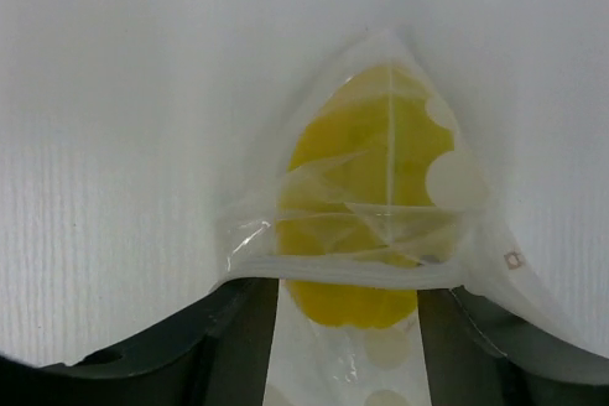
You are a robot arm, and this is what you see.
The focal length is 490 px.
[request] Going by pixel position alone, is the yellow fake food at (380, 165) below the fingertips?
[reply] No.
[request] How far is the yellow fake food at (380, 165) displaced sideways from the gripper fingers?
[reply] It's 1.1 centimetres to the right.
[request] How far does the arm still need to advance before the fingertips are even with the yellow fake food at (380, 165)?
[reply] Around 3.0 centimetres forward.
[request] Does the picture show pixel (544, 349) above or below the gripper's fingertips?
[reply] In the picture, pixel (544, 349) is below the gripper's fingertips.
